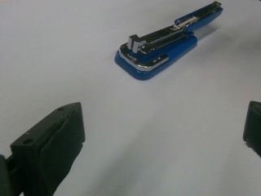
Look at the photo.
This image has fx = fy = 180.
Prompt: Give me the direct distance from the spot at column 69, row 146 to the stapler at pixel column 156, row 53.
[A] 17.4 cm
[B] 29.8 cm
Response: A

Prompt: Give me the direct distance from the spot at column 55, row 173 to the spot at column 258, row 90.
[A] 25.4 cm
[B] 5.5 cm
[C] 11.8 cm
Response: A

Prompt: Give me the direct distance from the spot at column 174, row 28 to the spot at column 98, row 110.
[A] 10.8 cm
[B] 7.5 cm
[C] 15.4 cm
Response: C

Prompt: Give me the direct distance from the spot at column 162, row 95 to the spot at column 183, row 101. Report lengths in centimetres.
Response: 2.6 cm

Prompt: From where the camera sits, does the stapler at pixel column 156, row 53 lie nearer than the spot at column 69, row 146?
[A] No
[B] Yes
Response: A

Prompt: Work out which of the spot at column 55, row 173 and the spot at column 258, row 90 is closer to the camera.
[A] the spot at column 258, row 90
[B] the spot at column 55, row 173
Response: B

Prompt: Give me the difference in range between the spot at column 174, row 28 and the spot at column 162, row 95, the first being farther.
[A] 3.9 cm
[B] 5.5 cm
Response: A

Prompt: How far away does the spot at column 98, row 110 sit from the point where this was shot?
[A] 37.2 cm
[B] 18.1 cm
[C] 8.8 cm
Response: B

